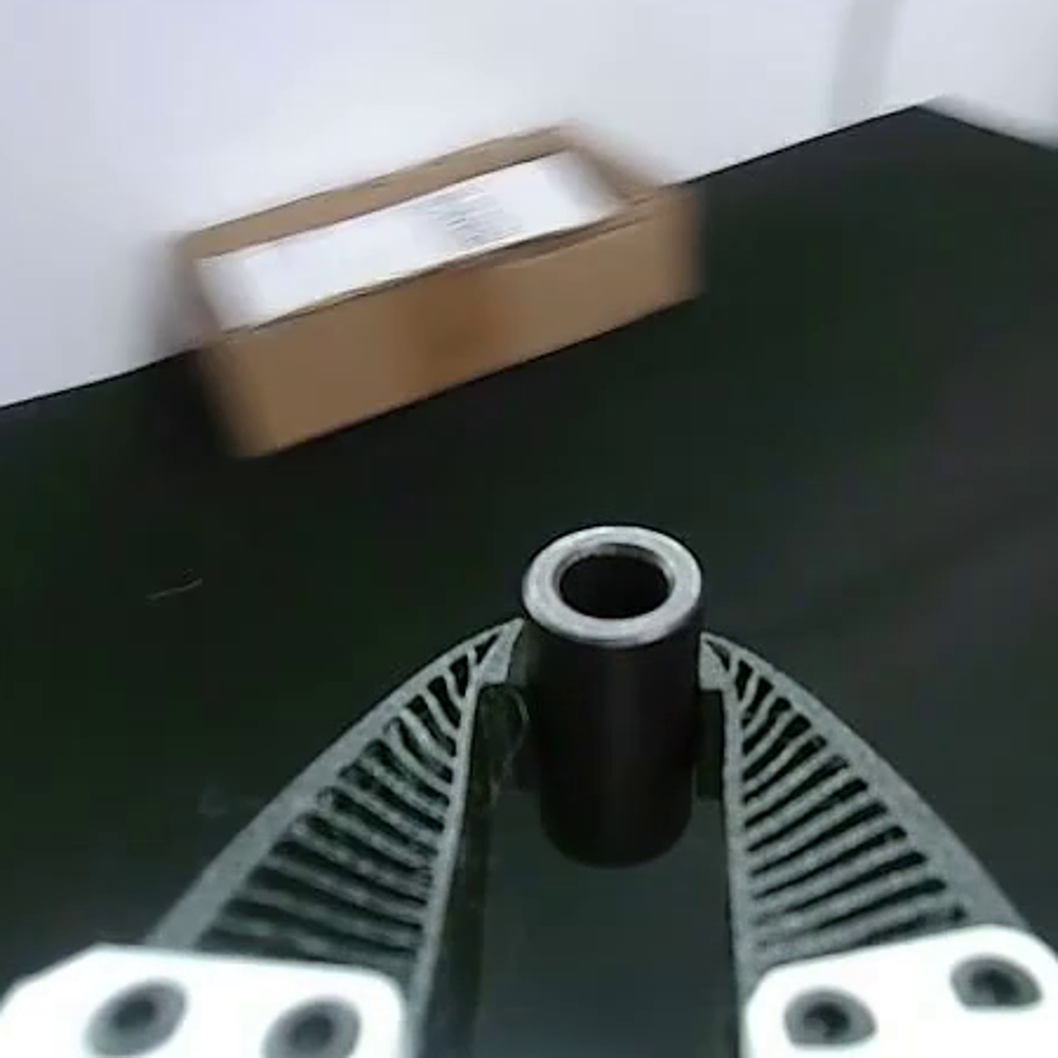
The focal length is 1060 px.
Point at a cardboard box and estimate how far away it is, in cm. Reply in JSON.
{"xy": [367, 351], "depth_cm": 40.3}
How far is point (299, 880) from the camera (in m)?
0.090
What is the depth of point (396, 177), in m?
0.499
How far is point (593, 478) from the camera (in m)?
0.373
